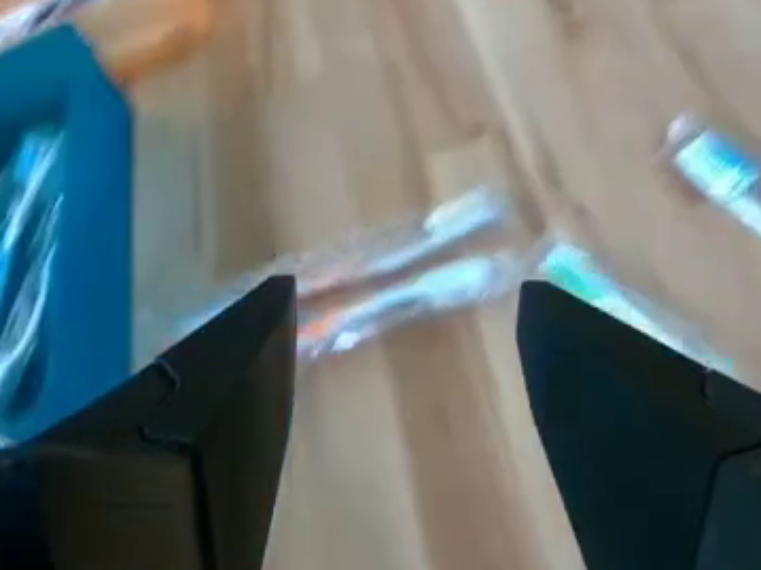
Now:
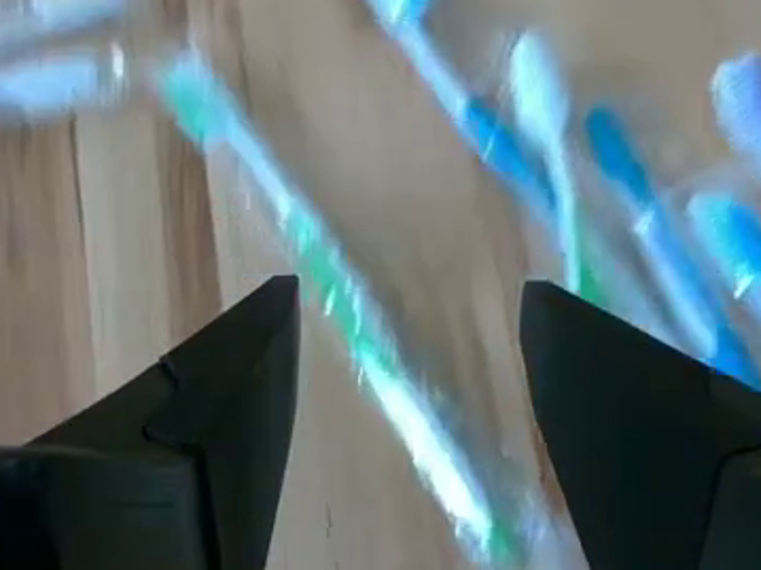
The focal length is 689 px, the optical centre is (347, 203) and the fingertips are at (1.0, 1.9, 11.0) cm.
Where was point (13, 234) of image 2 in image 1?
[438, 405]
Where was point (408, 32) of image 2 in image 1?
[739, 204]
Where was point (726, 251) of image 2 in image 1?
out of view
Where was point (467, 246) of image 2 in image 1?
out of view
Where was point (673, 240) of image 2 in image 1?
out of view
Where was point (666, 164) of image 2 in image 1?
out of view
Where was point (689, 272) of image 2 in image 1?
out of view
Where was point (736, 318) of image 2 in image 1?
out of view
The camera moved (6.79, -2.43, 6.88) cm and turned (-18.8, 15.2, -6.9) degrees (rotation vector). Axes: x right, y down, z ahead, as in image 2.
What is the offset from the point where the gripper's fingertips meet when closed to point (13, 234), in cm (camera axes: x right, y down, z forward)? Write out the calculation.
Same point in image 1: (438, 405)
Lens distortion: small
Without the rotation = (438, 405) rotated by (18.8, -15.2, 6.9) degrees = (242, 171)
Parallax in x = 242 - 13 = 229 px
Pixels from centre = 242 - 347 = -105 px
Depth = (focal length * move right - pixels from centre * move ahead) / parallax = (689 * 6.79 - (-105) * 6.88) / 229 = (4678.31 - (-722.4)) / 229 = 5400.71 / 229 = 23.6 cm
Right of the camera = (x - centre x) * depth / focal length = (13 - 347) * 23.6 / 689 = -11.4 cm
Down from the camera = (y - centre y) * depth / focal length = (234 - 203) * 23.6 / 689 = 1.1 cm
From the fingertips = (right, down, depth) - fingertips = (-11.4, 1.1, 23.6) - (1.0, 1.9, 11.0) = (-12.4, -0.8, 12.6) cm
If I closed now, would that point be between the fingertips? no
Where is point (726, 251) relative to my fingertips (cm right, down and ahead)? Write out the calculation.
Same point in image 1: out of view, so can't triangulate
Depth ~ 20.3 cm
Right of the camera = (x - centre x) * depth / focal length = (726 - 347) * 20.3 / 689 = 11.2 cm
Down from the camera = (y - centre y) * depth / focal length = (251 - 203) * 20.3 / 689 = 1.4 cm
From the fingertips = (right, down, depth) - fingertips = (11.2, 1.4, 20.3) - (1.0, 1.9, 11.0) = (10.2, -0.5, 9.3) cm
If I closed now, would that point be between the fingertips? no
